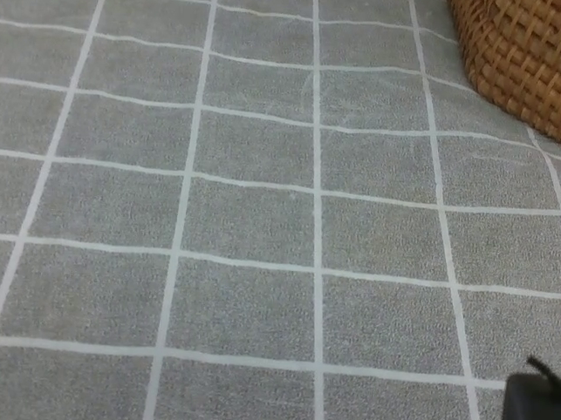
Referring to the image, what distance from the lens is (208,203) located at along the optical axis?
28.1cm

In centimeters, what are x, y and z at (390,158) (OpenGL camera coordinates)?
(4.4, 2.1, -31.4)

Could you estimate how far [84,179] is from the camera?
0.280 meters

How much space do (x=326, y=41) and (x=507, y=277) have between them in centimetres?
14.9

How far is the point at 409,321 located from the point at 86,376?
0.335ft

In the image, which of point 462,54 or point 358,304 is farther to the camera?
point 462,54

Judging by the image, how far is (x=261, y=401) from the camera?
8.95 inches

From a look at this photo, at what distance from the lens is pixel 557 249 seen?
0.289 meters

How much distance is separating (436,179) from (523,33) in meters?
0.078

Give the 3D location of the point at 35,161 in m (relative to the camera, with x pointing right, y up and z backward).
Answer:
(-0.086, 0.017, -0.282)

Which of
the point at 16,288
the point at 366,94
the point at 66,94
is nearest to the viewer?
the point at 16,288

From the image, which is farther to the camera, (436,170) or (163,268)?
(436,170)

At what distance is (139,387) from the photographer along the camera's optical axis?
22.5 centimetres

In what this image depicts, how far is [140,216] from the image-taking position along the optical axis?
0.271 m

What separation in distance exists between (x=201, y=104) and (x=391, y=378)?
141mm

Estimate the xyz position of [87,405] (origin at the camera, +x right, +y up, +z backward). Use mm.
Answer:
(-53, -54, -219)

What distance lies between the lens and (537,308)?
10.50 inches

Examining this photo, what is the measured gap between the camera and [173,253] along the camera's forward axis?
0.860ft

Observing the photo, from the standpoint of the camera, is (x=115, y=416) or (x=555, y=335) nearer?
(x=115, y=416)

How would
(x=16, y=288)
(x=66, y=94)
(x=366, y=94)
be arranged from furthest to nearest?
(x=366, y=94), (x=66, y=94), (x=16, y=288)

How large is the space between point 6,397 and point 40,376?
0.010 meters

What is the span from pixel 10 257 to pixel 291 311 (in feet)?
0.293

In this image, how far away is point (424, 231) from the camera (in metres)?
0.286
